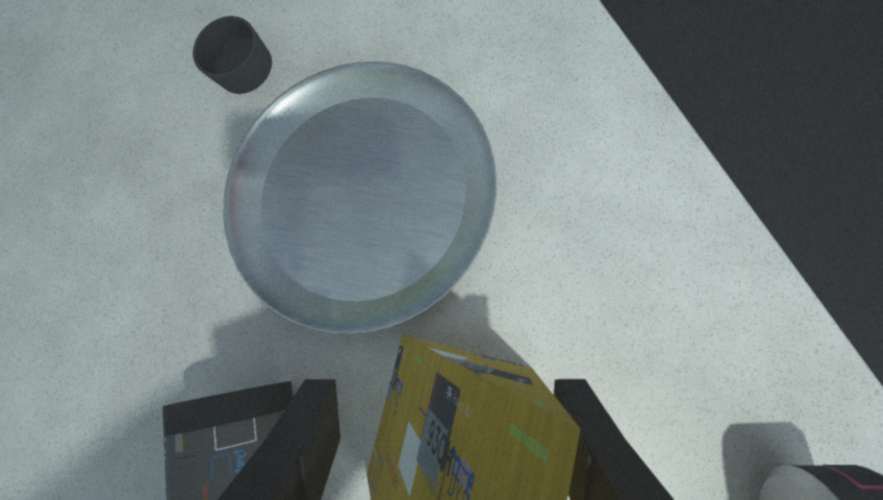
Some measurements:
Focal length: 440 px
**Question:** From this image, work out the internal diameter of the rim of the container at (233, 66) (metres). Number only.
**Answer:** 0.04

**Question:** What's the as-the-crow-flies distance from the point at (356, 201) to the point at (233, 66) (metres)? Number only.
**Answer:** 0.15

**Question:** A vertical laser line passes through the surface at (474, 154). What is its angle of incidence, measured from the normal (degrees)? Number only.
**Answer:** 26

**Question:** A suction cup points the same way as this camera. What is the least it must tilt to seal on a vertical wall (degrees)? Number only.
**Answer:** 75

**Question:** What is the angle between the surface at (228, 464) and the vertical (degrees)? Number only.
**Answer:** 63

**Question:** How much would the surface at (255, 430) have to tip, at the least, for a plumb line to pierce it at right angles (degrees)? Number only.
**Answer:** 51

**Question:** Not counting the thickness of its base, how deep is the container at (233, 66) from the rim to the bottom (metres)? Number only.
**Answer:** 0.02

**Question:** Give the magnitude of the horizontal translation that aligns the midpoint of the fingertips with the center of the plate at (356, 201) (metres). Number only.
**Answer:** 0.14

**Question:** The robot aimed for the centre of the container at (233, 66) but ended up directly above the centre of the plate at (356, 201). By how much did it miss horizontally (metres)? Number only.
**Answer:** 0.15

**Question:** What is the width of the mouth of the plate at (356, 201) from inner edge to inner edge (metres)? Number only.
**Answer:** 0.18

